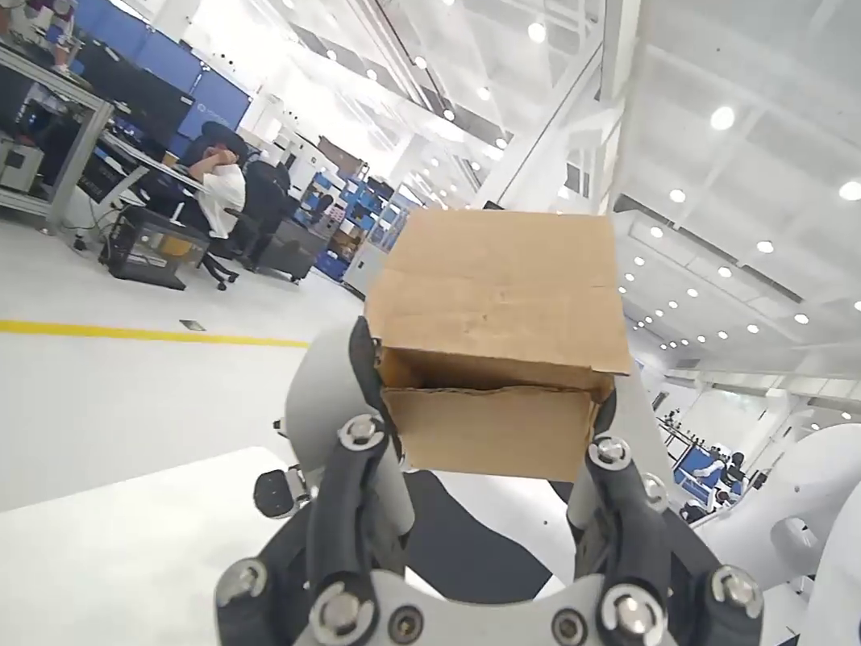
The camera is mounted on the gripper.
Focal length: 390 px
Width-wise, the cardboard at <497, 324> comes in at 7.1 centimetres.
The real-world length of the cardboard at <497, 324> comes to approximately 10.0 centimetres.
